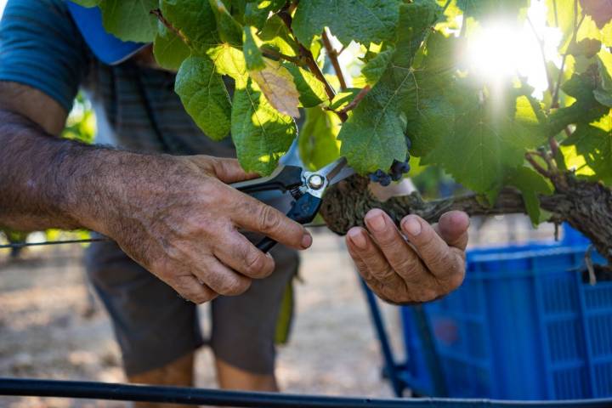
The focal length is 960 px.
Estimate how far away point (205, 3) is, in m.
0.741
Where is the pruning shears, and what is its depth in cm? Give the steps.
Position in the image: (297, 189)
Endpoints: (243, 192), (351, 168)
Size in pixels = √((351 − 243)² + (192 − 168)²) = 111 px
Real size ≈ 10.0 cm
Depth = focal length × real size ÷ size in pixels = 960 × 10.0 ÷ 111 = 86.5 cm
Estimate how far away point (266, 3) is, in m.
0.732
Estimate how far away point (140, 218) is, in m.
0.830
